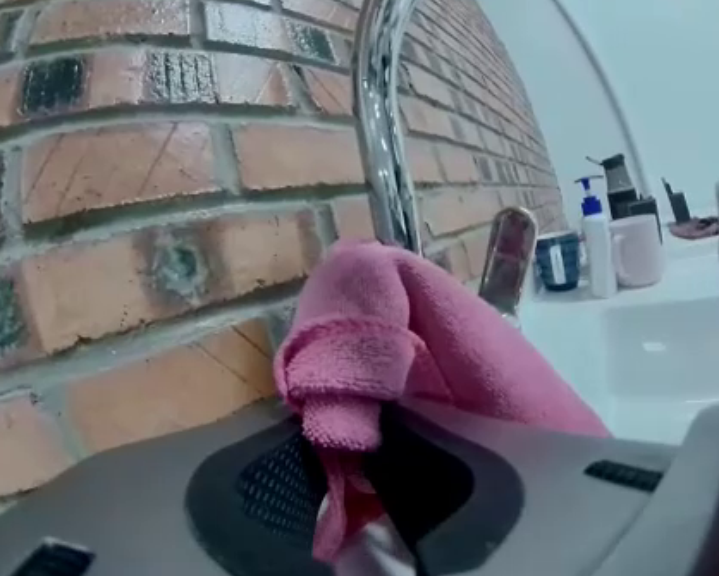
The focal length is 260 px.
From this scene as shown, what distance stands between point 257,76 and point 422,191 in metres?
0.190

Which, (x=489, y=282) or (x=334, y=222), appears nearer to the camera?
(x=489, y=282)

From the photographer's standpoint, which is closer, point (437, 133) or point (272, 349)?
point (272, 349)

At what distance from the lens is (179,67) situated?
10.9 centimetres

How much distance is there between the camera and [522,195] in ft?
1.729

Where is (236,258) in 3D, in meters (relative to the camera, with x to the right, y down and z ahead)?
(-0.070, -0.016, 0.137)

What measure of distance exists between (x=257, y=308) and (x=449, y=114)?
382 millimetres

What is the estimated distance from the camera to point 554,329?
291 millimetres

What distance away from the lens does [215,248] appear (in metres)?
0.130

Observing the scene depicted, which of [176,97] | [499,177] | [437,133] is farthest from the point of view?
[499,177]

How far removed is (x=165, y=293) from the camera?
0.368 ft

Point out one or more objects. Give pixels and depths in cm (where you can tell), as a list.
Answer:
- faucet (384, 109): 10.4 cm
- cloth (430, 341)

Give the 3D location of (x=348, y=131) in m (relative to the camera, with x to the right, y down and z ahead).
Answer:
(-0.008, -0.133, 0.197)

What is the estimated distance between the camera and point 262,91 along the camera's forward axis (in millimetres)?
147

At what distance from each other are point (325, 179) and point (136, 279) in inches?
5.48

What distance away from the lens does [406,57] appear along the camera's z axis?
0.275m

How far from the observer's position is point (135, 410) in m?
0.097

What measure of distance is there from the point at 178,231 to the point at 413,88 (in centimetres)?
32.2
